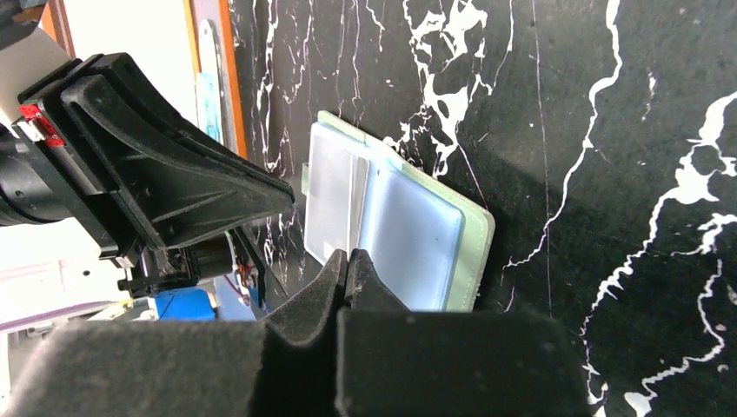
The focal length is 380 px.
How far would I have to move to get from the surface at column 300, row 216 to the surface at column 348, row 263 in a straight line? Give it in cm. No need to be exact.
21cm
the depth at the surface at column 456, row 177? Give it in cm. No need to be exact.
17cm
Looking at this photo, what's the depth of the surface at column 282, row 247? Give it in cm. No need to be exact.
38cm
